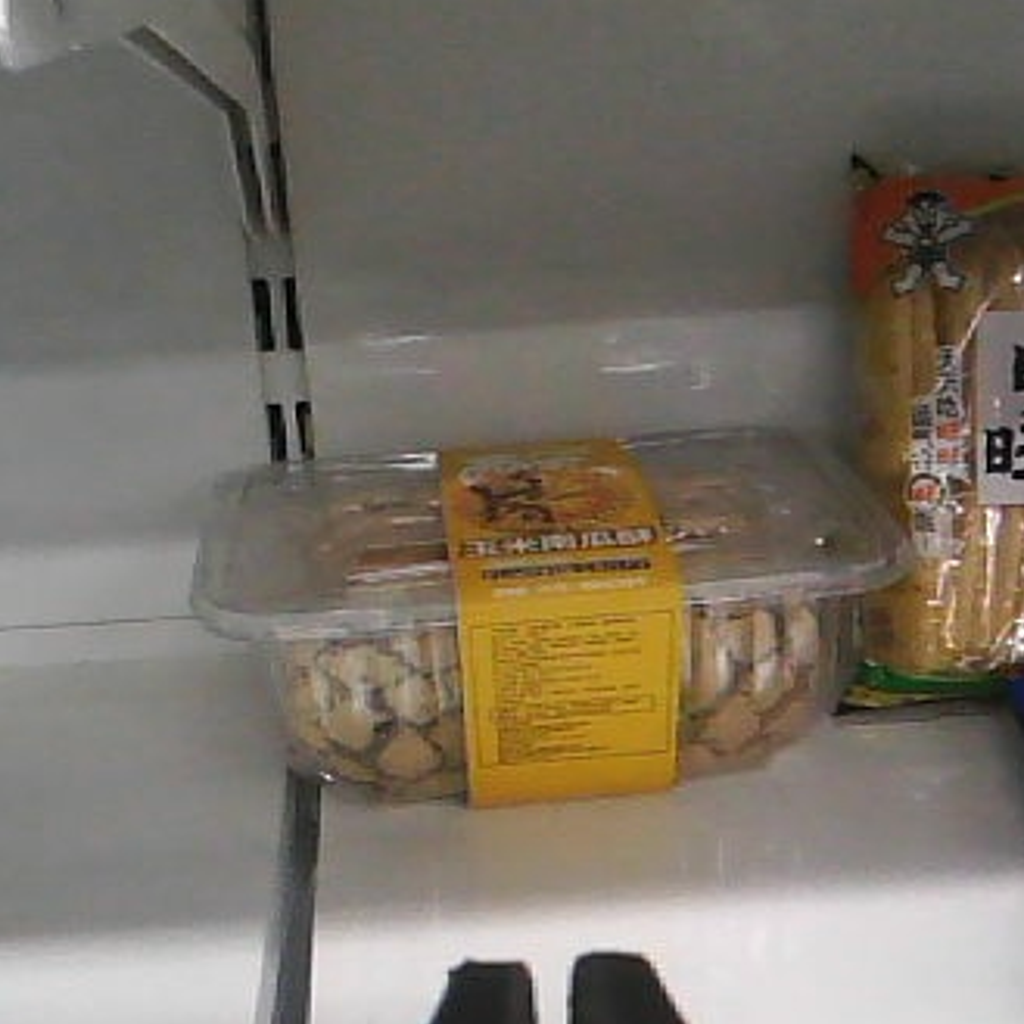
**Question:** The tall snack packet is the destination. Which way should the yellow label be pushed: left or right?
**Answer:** right

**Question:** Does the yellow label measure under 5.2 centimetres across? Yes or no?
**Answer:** no

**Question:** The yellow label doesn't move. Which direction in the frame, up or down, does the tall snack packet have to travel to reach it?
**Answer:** down

